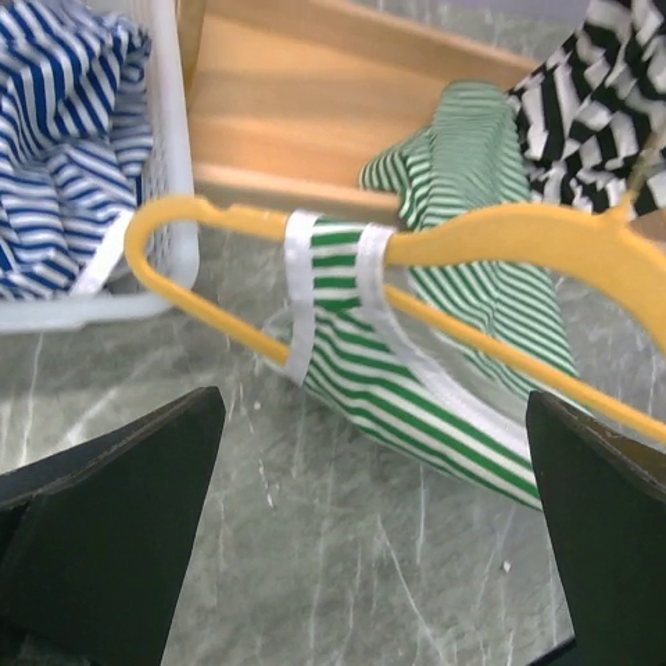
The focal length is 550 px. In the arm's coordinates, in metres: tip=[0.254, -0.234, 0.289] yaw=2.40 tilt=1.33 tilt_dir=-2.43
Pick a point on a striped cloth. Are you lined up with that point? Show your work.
Striped cloth: pixel (53, 135)
Where the gripper would land, going straight down: (214, 507)
Error right in the picture ≈ -0.133 m
Error up in the picture ≈ 0.181 m
Picture right, in the arm's axes = (cos(yaw), sin(yaw)) = (cos(2.40), sin(2.40)) = (-0.737, 0.675)
Picture up, in the arm's axes = (-sin(yaw), cos(yaw)) = (-0.675, -0.737)
Move = error right · picture right + error up · picture up = -0.133 · (-0.737, 0.675) + 0.181 · (-0.675, -0.737) = (-0.024, -0.223) m
Goal = tip + move = (0.254, -0.234) + (-0.024, -0.223) = (0.230, -0.457) m
Distance to move = √((-0.024)² + (-0.223)²) = 0.224 m
Lined up (within 0.02 m)? 0.224 ≥ 0.02, so no
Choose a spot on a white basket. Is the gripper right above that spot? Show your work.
White basket: pixel (169, 174)
Where the gripper would land, going straight down: (214, 507)
Error right in the picture ≈ -0.071 m
Error up in the picture ≈ 0.184 m
Picture right, in the arm's axes = (cos(yaw), sin(yaw)) = (cos(2.40), sin(2.40)) = (-0.737, 0.675)
Picture up, in the arm's axes = (-sin(yaw), cos(yaw)) = (-0.675, -0.737)
Move = error right · picture right + error up · picture up = -0.071 · (-0.737, 0.675) + 0.184 · (-0.675, -0.737) = (-0.072, -0.184) m
Goal = tip + move = (0.254, -0.234) + (-0.072, -0.184) = (0.182, -0.418) m
Distance to move = √((-0.072)² + (-0.184)²) = 0.198 m
Lined up (within 0.02 m)? 0.198 ≥ 0.02, so no
